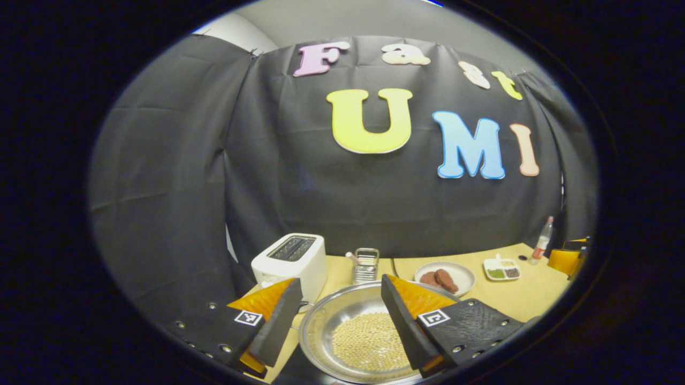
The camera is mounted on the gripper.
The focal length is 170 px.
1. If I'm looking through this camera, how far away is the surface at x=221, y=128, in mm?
610 mm from the camera.
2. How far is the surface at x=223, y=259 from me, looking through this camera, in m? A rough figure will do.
Approximately 0.62 m.
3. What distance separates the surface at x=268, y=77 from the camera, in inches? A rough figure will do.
Close to 26 in.
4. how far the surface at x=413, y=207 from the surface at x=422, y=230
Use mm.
Close to 121 mm.
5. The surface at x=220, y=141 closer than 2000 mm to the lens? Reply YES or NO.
YES
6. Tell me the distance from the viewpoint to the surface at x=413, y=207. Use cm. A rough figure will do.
Depth: 62 cm.
